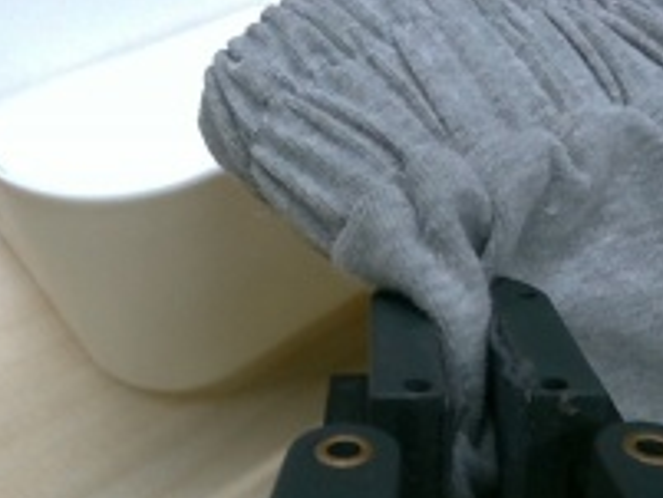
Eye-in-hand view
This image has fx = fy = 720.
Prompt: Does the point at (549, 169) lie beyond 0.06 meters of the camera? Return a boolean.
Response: true

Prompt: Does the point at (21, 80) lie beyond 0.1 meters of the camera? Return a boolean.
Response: true

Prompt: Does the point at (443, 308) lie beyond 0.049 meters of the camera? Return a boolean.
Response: true

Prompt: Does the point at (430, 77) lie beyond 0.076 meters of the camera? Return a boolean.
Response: true

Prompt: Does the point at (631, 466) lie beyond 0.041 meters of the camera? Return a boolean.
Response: true

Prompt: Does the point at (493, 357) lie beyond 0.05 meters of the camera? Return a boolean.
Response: true

